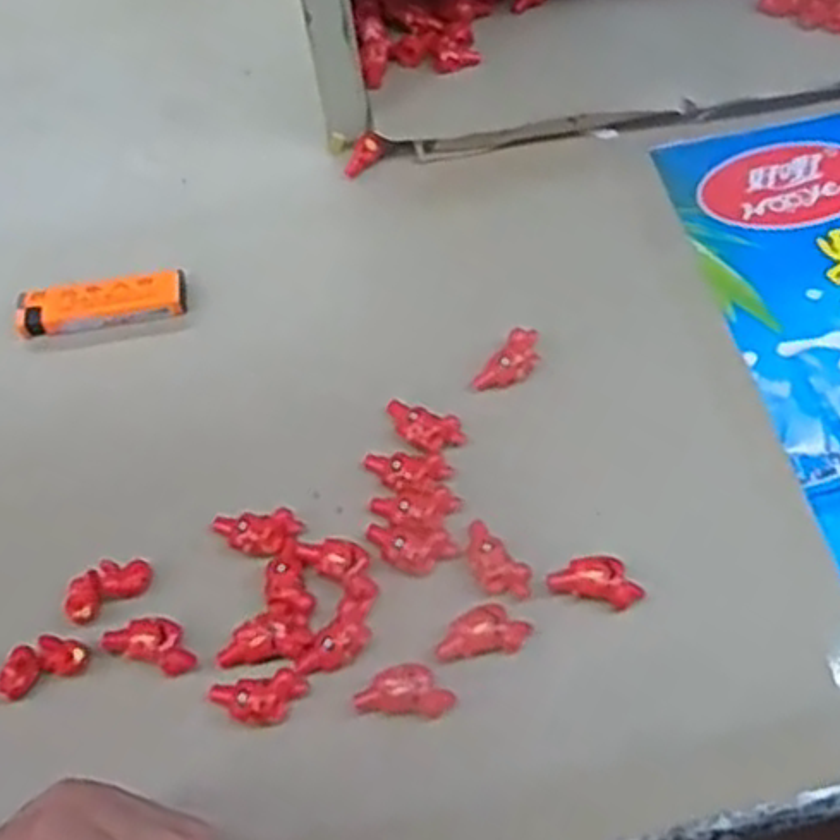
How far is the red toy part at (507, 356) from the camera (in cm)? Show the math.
Edge pixels: (534, 329), (484, 391)
Actual size ≈ 3.7 cm
Apparent size = √((534 - 484)² + (391 - 329)²) = 80 px
Focal length ≈ 1090 px
Distance = focal length · actual size / apparent size = 1090 · 3.7 / 80 = 50.4 cm
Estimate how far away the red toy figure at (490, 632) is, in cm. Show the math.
Edge pixels: (438, 644), (532, 630)
Actual size ≈ 3.9 cm
Apparent size = √((532 - 438)² + (644 - 630)²) = 95 px
Distance = focal length · actual size / apparent size = 1090 · 3.9 / 95 = 44.7 cm
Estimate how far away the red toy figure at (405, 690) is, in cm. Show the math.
Edge pixels: (356, 693), (456, 701)
Actual size ≈ 4.0 cm
Apparent size = √((456 - 356)² + (701 - 693)²) = 100 px
Distance = focal length · actual size / apparent size = 1090 · 4.0 / 100 = 43.6 cm
